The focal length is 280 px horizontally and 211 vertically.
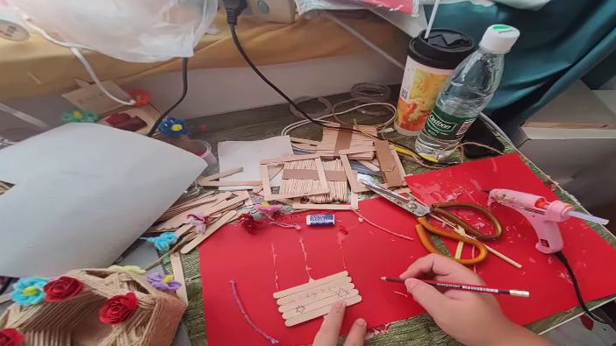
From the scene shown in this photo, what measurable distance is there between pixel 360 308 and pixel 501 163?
0.366 m

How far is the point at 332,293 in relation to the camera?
11.98 inches

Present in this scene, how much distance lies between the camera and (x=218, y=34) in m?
0.406

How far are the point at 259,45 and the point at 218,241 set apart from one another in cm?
33.9

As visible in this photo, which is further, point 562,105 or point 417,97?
point 562,105

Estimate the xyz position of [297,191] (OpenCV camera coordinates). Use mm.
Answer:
(-14, 37, 402)

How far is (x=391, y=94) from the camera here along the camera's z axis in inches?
21.39

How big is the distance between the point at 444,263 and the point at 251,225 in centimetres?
24.7

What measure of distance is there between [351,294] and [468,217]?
0.220m

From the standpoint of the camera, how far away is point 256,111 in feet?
1.811

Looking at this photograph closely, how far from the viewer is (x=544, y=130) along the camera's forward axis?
54.1cm

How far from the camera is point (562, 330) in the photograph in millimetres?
701

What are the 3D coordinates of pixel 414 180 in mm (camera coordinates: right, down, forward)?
(163, 16, 409)

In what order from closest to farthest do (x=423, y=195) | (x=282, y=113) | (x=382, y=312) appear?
(x=382, y=312), (x=423, y=195), (x=282, y=113)

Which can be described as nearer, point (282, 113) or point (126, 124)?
point (126, 124)

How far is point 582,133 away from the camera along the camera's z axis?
0.537 m

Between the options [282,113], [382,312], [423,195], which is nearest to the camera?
[382,312]

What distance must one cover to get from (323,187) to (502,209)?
0.264m

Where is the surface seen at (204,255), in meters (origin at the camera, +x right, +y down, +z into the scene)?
(-0.130, 0.142, 0.364)

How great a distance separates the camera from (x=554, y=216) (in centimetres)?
27.4

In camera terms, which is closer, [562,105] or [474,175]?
[474,175]

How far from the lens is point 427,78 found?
1.218 feet

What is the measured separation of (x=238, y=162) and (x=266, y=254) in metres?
0.193
